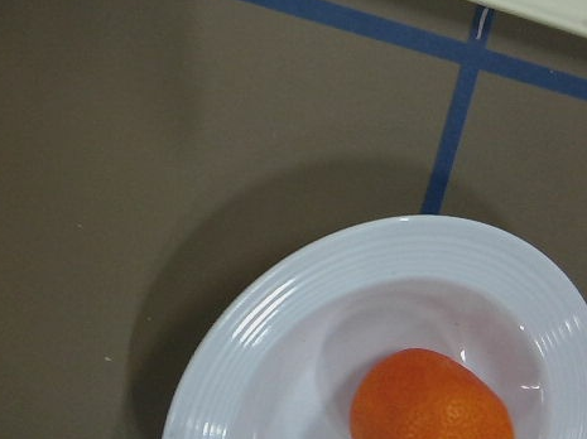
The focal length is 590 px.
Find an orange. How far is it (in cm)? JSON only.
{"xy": [426, 416], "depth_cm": 24.6}
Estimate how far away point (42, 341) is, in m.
0.255
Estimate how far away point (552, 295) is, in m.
0.268
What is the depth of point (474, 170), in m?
0.287
